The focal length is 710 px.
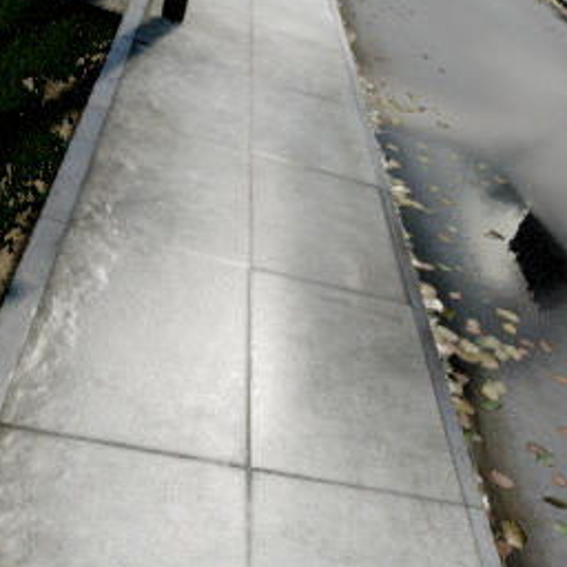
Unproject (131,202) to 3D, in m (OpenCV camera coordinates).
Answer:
(-1.16, -0.61, 5.50)

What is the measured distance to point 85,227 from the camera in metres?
5.07

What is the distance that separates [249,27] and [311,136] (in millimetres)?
2839

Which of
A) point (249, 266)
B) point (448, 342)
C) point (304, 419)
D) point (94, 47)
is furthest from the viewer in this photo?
point (94, 47)

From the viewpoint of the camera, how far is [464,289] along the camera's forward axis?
6.50m

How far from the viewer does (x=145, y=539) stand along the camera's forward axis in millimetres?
3310

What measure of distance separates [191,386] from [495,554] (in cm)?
199

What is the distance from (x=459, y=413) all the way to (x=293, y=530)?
6.33 ft

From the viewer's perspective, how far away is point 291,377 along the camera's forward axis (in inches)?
178

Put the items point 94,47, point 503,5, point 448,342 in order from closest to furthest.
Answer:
point 448,342, point 94,47, point 503,5

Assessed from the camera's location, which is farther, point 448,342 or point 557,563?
point 448,342

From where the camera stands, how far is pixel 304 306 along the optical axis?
16.9ft

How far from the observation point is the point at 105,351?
4185mm

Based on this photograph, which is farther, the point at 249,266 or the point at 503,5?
the point at 503,5

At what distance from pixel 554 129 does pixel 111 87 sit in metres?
7.28

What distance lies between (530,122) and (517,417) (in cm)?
703

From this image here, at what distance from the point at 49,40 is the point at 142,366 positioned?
14.9ft

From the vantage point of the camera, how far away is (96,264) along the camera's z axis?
4782mm

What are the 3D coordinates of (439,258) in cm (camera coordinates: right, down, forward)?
(150, -23, 681)

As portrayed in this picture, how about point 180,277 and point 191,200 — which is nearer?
point 180,277

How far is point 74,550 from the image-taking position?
3.16m

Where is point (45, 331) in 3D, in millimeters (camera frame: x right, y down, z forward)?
(-1398, 290, 4159)

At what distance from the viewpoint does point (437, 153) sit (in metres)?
8.83
